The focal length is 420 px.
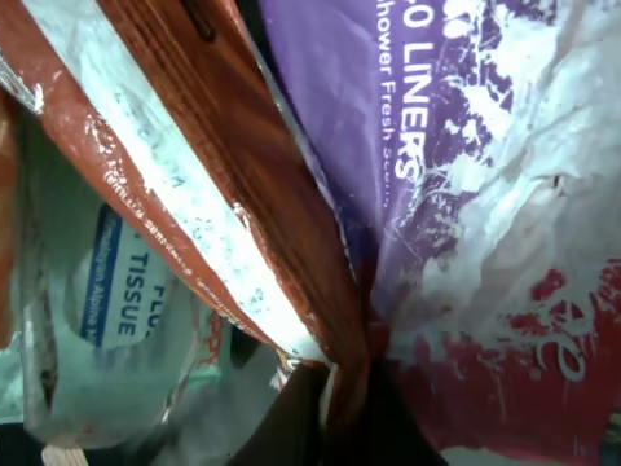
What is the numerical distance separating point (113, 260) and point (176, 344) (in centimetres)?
2.8

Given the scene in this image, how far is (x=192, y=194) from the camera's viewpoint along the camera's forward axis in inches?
3.10

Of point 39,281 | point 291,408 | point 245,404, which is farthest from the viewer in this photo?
point 245,404

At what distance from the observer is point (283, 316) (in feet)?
0.266

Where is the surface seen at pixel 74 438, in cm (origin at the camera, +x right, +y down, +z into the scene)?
(-5.8, 5.0, 10.5)

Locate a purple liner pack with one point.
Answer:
[437,117]

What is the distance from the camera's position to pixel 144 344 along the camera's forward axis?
0.353 ft

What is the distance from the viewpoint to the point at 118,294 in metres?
0.101

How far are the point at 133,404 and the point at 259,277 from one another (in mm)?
58

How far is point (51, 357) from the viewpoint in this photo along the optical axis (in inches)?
3.86

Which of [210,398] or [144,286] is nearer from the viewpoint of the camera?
[144,286]

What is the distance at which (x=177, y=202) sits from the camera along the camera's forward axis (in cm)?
7.9

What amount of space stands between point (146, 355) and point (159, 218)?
0.150 feet

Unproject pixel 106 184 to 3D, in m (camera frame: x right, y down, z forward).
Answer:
(-0.038, -0.009, 0.080)

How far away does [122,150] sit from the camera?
0.256 ft

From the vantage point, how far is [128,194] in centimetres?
8.0

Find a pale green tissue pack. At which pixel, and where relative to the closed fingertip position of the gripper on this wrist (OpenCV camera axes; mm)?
(101,337), offset (-55, -9, 7)

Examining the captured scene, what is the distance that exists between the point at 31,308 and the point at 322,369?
65 mm

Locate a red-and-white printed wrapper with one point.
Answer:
[619, 285]

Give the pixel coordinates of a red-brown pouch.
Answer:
(217, 168)

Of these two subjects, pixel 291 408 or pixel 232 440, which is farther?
pixel 232 440
